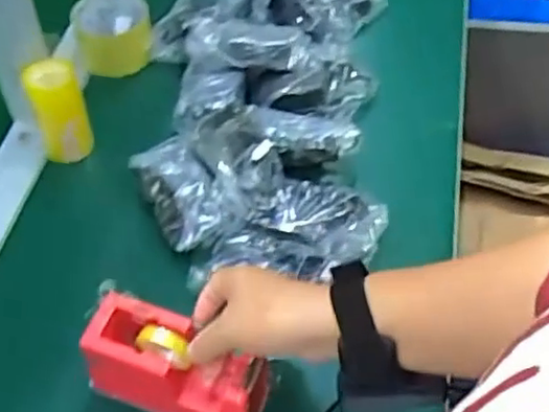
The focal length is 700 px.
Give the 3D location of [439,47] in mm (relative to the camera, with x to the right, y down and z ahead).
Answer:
(351, -337, 1527)

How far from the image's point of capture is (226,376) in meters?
0.526

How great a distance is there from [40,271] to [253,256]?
0.861 feet

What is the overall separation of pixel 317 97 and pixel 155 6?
43.09 inches

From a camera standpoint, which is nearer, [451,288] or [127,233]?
[451,288]

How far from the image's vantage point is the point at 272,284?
45.1 centimetres

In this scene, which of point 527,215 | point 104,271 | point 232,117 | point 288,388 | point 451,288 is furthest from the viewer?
point 527,215

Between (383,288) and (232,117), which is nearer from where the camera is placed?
(383,288)

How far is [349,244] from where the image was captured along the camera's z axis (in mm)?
605

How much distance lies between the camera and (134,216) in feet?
2.552

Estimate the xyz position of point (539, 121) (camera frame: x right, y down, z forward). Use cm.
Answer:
(39.2, -12.5, 106.9)

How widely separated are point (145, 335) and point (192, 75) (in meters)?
0.354

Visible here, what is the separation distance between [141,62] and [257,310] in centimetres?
42.8

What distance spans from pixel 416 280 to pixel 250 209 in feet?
0.721

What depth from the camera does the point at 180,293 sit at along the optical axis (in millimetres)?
791

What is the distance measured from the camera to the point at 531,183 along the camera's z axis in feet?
3.286

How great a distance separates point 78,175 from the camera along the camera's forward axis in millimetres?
743

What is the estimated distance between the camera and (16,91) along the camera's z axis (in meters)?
0.683

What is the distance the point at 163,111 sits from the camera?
31.40 inches

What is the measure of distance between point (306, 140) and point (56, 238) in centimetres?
28.5

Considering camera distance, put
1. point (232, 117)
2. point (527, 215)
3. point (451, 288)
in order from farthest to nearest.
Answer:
point (527, 215), point (232, 117), point (451, 288)

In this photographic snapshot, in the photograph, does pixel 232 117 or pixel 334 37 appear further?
pixel 334 37

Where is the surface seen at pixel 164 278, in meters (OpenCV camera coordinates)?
(-0.124, 0.082, 0.789)
